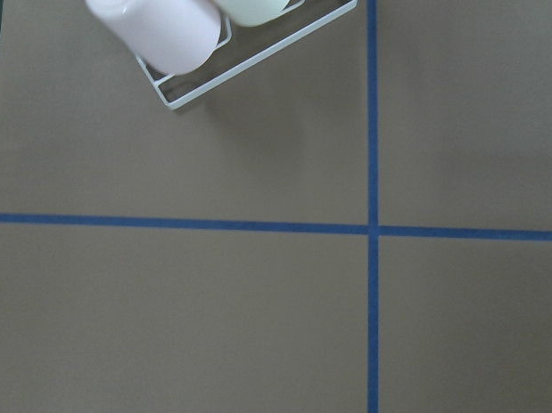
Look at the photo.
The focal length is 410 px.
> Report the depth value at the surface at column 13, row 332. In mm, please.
404 mm
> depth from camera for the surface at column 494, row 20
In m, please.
0.418 m
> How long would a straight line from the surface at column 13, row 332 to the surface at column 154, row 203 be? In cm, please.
18.6 cm
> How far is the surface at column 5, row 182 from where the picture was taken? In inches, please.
16.6 in
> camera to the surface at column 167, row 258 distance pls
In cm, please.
40.5 cm
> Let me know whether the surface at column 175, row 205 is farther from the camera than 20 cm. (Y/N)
Y
